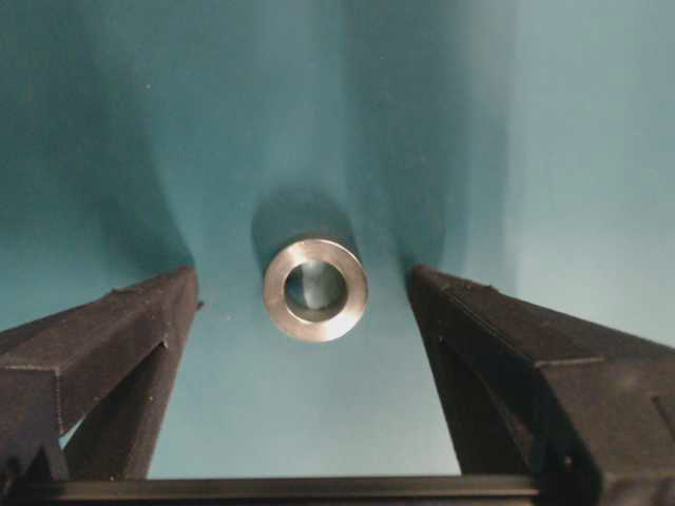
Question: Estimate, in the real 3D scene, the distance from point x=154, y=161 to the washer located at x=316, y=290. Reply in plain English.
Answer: Somewhere around 4.5 cm.

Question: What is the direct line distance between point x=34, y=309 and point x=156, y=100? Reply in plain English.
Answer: approx 5.4 cm

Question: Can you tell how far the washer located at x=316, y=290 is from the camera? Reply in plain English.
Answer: About 15.3 cm.

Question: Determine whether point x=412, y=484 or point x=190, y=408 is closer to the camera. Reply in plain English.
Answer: Point x=412, y=484, by the look of it.

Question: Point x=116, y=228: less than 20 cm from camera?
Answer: yes

